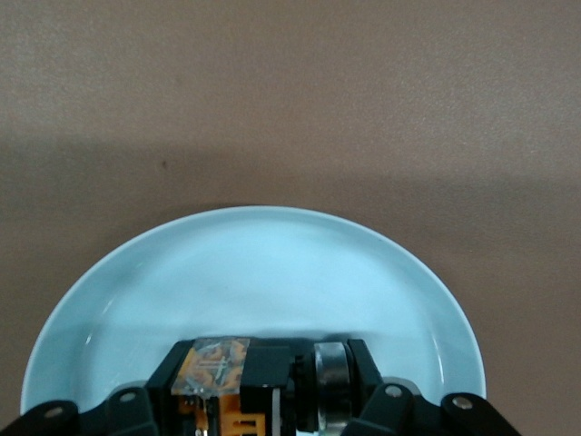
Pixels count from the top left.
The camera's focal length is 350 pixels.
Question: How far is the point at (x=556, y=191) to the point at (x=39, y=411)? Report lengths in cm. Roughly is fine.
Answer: 21 centimetres.

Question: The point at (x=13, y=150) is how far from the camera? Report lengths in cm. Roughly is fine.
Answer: 14 centimetres.

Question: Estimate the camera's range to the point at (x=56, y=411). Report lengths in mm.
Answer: 102 millimetres.

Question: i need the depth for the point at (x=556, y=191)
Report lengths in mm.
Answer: 151 millimetres.

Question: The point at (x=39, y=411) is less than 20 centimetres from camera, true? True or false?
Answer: True.

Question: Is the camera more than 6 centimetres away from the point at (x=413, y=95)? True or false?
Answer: True.

